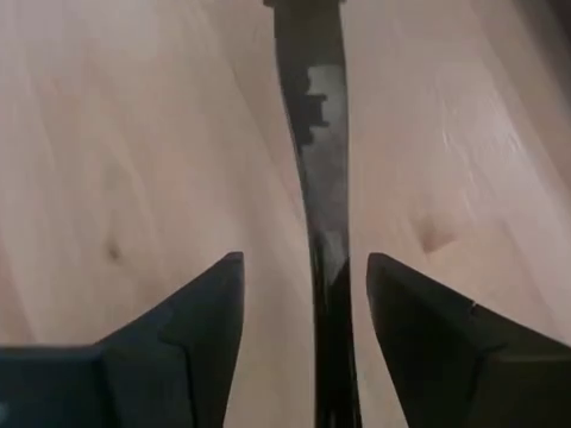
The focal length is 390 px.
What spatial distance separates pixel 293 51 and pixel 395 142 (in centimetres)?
5.9

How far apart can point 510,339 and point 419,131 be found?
0.13 meters

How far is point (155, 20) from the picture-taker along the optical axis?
14.9cm

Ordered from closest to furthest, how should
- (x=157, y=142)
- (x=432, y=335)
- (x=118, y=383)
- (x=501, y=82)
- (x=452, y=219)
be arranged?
1. (x=118, y=383)
2. (x=432, y=335)
3. (x=157, y=142)
4. (x=452, y=219)
5. (x=501, y=82)

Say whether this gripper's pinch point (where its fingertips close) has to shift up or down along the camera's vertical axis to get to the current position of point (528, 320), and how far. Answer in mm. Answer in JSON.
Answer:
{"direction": "down", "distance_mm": 28}

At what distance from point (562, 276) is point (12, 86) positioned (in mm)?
238

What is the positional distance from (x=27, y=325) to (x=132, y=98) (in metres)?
0.08

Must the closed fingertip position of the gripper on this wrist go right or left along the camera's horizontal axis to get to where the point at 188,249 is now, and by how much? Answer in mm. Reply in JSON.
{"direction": "left", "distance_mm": 40}

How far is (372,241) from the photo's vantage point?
15.4cm

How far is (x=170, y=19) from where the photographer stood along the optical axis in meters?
0.15

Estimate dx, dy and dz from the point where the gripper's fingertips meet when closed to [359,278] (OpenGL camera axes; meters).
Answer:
(0.022, -0.007, -0.040)

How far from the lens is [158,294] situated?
0.12 meters

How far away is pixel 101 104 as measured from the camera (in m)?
0.13

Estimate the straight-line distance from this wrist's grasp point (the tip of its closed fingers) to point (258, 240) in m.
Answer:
0.04

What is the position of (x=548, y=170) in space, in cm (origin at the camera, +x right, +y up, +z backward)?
(13.1, 2.2, -19.5)

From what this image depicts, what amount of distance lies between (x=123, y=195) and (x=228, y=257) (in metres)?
0.05

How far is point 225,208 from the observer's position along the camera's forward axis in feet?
0.46

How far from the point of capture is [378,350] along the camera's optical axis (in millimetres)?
144

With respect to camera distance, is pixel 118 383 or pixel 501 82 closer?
pixel 118 383

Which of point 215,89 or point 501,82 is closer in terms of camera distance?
point 215,89

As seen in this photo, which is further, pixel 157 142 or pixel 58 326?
pixel 157 142

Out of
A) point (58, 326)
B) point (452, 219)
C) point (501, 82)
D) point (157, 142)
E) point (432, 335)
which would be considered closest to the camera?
point (432, 335)

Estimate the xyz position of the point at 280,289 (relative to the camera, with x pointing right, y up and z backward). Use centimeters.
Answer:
(-0.2, -2.7, -13.8)

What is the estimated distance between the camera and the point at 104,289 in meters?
0.12

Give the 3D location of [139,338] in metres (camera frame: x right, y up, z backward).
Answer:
(-0.023, -0.020, -0.060)

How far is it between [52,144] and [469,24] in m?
0.20

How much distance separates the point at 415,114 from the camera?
0.581 feet
